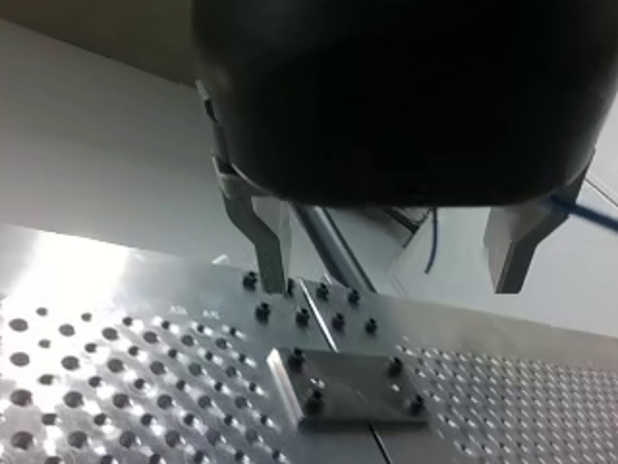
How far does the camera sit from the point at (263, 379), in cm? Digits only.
31.8
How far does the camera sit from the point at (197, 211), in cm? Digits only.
184.0
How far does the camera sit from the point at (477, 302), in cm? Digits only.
172.5
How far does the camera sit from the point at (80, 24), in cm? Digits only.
232.7
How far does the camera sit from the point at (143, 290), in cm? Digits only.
32.8
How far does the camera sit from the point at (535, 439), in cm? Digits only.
40.9
